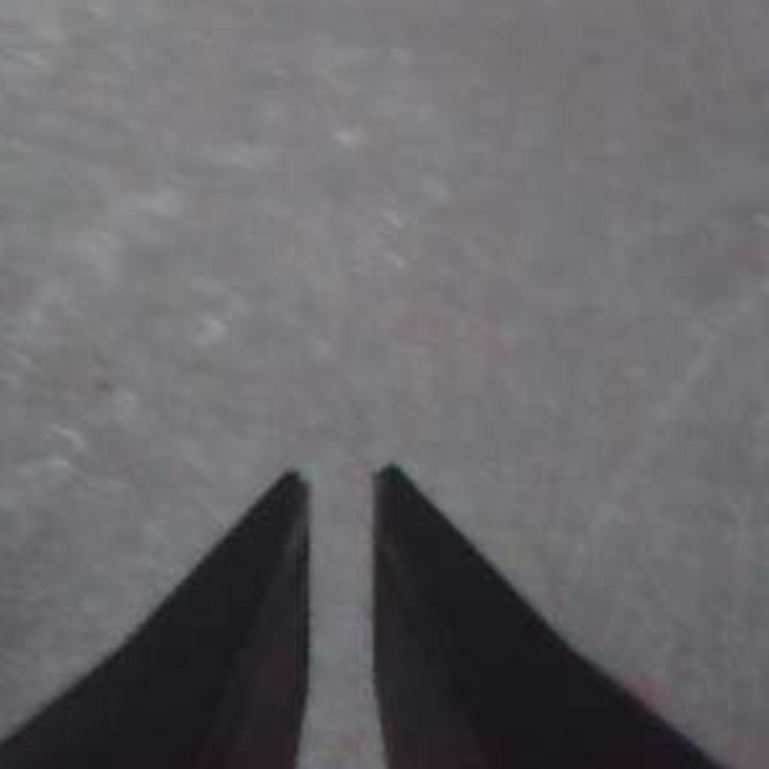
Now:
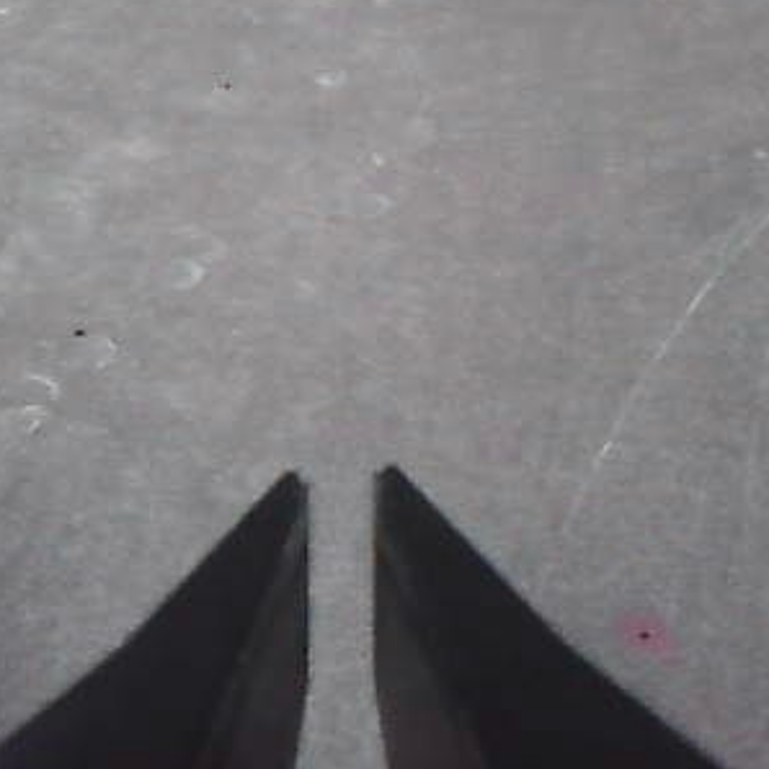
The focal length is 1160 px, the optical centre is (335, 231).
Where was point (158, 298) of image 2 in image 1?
[179, 353]
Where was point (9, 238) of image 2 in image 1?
[37, 290]
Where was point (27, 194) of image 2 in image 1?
[55, 246]
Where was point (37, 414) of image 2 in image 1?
[62, 467]
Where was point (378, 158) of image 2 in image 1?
[392, 217]
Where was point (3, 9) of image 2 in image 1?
[37, 57]
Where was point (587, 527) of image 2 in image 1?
[583, 593]
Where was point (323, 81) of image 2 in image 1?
[344, 137]
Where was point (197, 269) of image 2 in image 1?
[217, 326]
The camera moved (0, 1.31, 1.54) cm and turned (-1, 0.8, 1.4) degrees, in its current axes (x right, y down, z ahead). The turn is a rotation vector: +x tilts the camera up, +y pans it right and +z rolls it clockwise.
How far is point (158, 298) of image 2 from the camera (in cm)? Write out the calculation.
In image 1: (179, 353)
Lens distortion: small
With the camera's turn undone = (179, 353) rotated by (1, -0.8, -1.4) degrees = (166, 337)
Shift in y = 337 - 298 = 39 px
Pixels from centre = 337 - 231 = 106 px
Depth = (focal length * move down - pixels from centre * move ahead) / shift = (1160 * 1.31 - 106 * 1.54) / 39 = (1519.6 - 163.24) / 39 = 1356.36 / 39 = 34.8 cm
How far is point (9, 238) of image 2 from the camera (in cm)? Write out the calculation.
In image 1: (37, 290)
Lens distortion: small
With the camera's turn undone = (37, 290) rotated by (1, -0.8, -1.4) degrees = (21, 277)
Shift in y = 277 - 238 = 39 px
Pixels from centre = 277 - 231 = 46 px
Depth = (focal length * move down - pixels from centre * move ahead) / shift = (1160 * 1.31 - 46 * 1.54) / 39 = (1519.6 - 70.84) / 39 = 1448.76 / 39 = 37.1 cm
